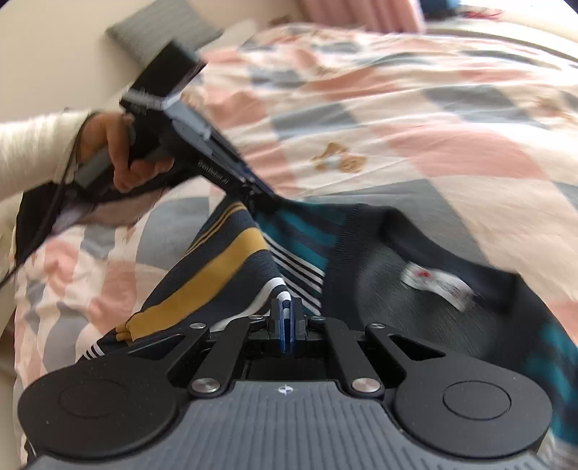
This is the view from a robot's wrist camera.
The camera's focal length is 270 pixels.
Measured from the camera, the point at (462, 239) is 195 mm away.
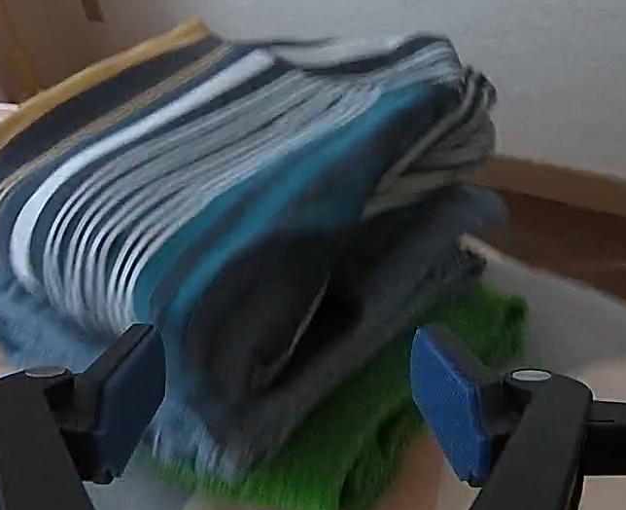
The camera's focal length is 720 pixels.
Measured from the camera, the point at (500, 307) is 350 mm away.
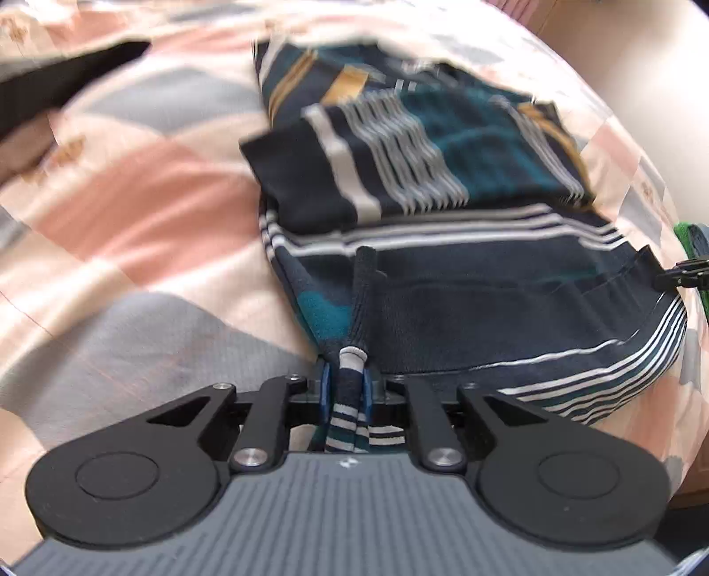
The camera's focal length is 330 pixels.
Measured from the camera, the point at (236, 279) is 183 mm away.
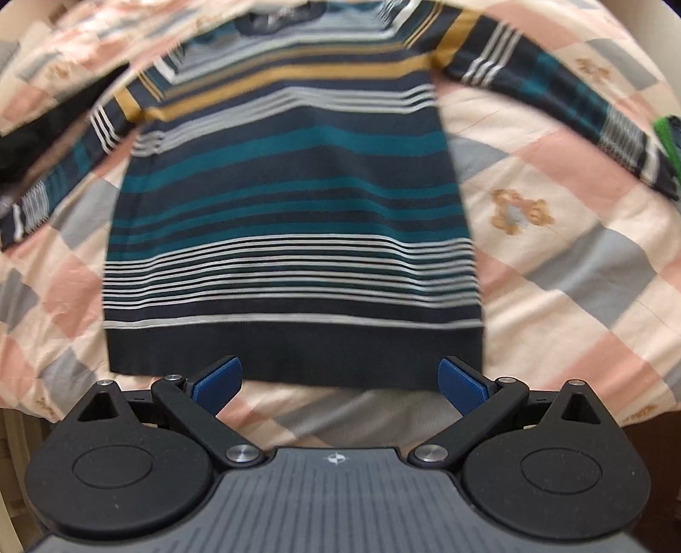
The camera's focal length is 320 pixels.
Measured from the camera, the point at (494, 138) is 318 mm away.
